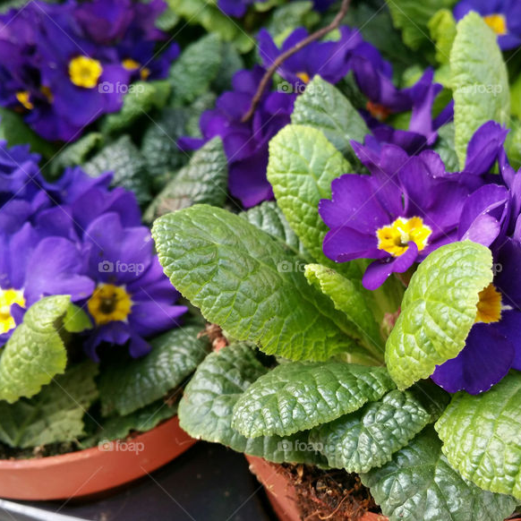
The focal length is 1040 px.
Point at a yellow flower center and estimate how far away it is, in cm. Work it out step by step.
Position in the image: (403, 235)
Opposite edges: (379, 242), (431, 228)
Span in the image = sqrt((431 - 379)^2 + (242 - 228)^2) = 54 px
True span ≈ 1.6 cm
Distance = focal length * true span / span in the image = 1040 * 1.6 / 54 = 30.8 cm
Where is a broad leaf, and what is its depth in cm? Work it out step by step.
Position in the image: (245, 284)
Opposite edges: (159, 217), (338, 352)
Span in the image = sqrt((338 - 159)^2 + (352 - 217)^2) = 224 px
True span ≈ 6.1 cm
Distance = focal length * true span / span in the image = 1040 * 6.1 / 224 = 28.3 cm
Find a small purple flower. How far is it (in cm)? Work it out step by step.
Position in the image: (392, 211)
Opposite edges: (324, 251), (462, 174)
Span in the image = sqrt((462 - 324)^2 + (251 - 174)^2) = 158 px
True span ≈ 4.6 cm
Distance = focal length * true span / span in the image = 1040 * 4.6 / 158 = 30.3 cm
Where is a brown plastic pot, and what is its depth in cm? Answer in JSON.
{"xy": [62, 465], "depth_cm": 34.0}
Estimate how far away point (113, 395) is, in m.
0.352
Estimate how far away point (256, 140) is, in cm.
37.1
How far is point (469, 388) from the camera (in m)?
0.277
